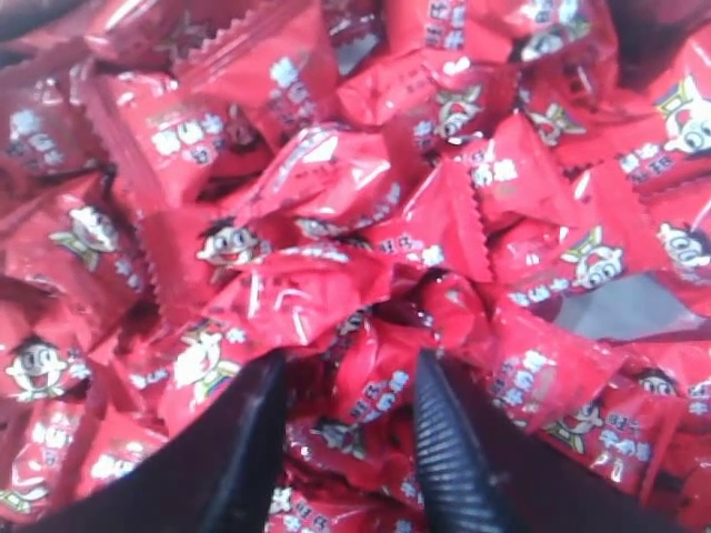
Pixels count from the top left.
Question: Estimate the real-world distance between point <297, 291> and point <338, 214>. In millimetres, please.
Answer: 17 millimetres

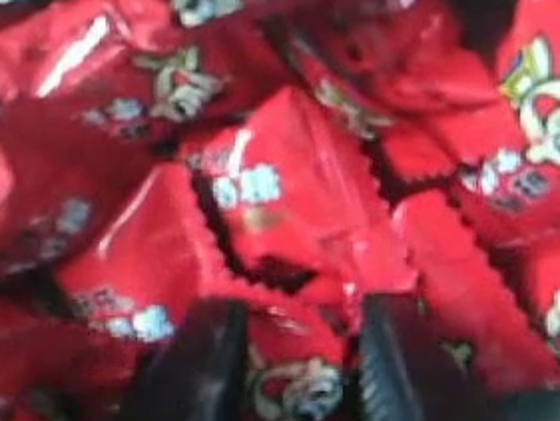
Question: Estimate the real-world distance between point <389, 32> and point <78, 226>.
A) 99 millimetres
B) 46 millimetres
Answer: B

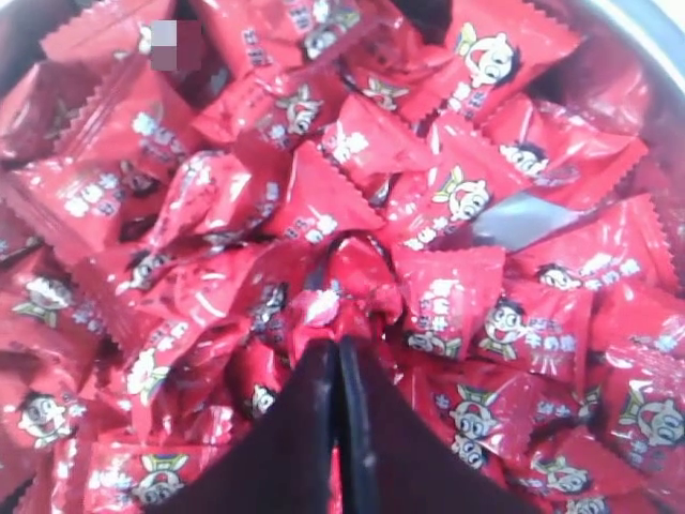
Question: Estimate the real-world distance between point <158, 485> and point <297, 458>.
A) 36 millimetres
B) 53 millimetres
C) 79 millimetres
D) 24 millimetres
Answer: C

